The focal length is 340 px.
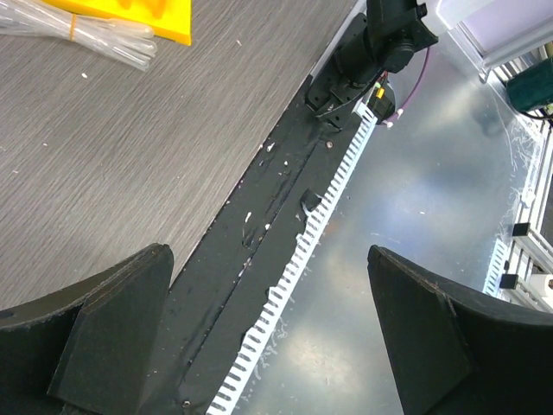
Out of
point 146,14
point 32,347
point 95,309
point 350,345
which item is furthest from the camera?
point 350,345

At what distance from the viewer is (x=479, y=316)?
0.072m

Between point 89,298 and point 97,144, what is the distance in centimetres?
29.4

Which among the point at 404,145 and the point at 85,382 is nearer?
the point at 85,382

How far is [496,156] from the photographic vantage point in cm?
66.5

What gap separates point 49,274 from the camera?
0.986 feet

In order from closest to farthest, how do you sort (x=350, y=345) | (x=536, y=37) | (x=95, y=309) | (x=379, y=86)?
(x=95, y=309) < (x=350, y=345) < (x=379, y=86) < (x=536, y=37)

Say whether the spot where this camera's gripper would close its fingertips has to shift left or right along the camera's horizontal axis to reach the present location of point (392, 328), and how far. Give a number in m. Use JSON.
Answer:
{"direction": "right", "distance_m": 0.044}

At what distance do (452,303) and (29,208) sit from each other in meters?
0.343

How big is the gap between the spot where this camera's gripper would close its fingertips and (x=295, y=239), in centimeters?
27.6

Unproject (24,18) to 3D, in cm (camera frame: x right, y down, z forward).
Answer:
(-22.4, -16.9, 29.8)

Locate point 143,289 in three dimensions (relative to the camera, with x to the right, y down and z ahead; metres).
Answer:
(-0.045, 0.027, 0.114)

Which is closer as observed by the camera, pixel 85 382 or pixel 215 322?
pixel 85 382

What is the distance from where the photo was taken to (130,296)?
0.104m

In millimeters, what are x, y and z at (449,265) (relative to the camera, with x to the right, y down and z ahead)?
(283, 93, 554)

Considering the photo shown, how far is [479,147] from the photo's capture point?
641mm

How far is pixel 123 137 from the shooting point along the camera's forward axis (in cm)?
34.5

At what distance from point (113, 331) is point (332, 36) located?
51.7 cm

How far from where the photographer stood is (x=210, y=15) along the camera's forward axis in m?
0.410

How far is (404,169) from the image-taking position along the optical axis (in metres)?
0.535

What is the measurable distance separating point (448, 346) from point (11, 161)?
0.360 metres

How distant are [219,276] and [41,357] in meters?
0.313

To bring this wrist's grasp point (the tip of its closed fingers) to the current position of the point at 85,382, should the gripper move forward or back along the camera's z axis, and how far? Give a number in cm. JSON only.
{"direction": "back", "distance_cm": 7.0}

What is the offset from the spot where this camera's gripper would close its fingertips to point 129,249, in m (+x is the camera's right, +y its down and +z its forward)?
(-0.143, 0.021, 0.185)

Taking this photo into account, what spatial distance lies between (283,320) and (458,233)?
1.181ft

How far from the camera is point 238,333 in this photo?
37.3 cm

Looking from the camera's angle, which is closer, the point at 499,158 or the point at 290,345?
the point at 290,345
